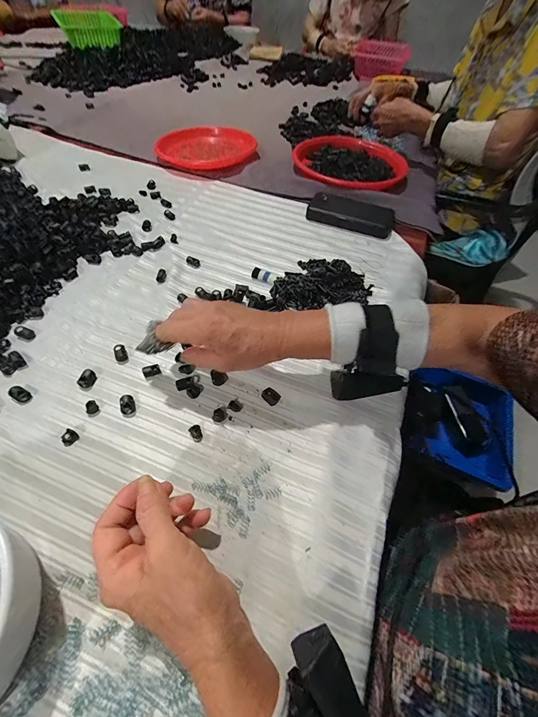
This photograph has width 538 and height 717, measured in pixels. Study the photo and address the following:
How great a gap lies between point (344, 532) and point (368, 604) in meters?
0.053

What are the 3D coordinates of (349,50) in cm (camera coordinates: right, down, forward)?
(25.0, -95.5, 97.7)

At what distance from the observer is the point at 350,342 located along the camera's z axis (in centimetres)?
29.5

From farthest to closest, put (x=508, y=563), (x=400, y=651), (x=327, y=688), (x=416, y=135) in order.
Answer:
(x=416, y=135) → (x=400, y=651) → (x=508, y=563) → (x=327, y=688)

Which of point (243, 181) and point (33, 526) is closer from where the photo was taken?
point (33, 526)

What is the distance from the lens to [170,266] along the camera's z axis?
0.478 m

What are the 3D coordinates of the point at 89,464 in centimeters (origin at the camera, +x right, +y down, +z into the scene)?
(-17.5, 10.3, 30.7)

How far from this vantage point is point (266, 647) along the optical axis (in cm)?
23.3

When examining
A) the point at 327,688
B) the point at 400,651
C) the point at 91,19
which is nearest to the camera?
the point at 327,688

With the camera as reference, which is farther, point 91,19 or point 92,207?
point 91,19

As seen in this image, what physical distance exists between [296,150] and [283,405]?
574 mm

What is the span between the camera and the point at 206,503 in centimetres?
29.5

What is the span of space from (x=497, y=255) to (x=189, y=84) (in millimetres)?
1010

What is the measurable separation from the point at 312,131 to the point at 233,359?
2.359 feet

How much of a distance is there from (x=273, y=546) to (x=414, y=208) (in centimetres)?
59.1

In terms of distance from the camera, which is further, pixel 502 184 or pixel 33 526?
pixel 502 184

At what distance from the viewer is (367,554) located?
0.906ft

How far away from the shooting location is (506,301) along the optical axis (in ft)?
3.206

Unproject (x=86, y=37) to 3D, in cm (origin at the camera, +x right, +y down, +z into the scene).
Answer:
(-59.2, -104.1, 102.3)

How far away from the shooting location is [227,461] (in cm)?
32.0

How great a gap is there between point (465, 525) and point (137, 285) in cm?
48.5

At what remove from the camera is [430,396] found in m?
0.637

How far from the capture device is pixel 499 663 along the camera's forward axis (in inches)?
8.17
